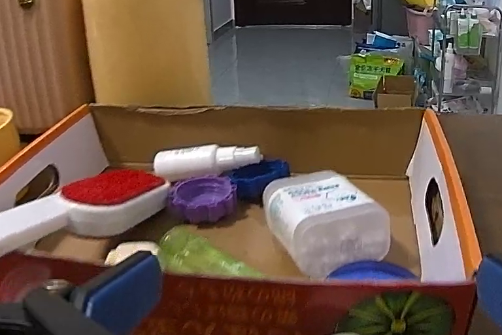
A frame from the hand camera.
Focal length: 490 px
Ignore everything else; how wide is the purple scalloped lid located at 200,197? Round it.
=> 6 centimeters
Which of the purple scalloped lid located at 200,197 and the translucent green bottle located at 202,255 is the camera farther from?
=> the purple scalloped lid
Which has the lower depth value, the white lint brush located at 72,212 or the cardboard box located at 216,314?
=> the cardboard box
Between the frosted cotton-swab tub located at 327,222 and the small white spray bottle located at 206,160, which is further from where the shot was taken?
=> the small white spray bottle
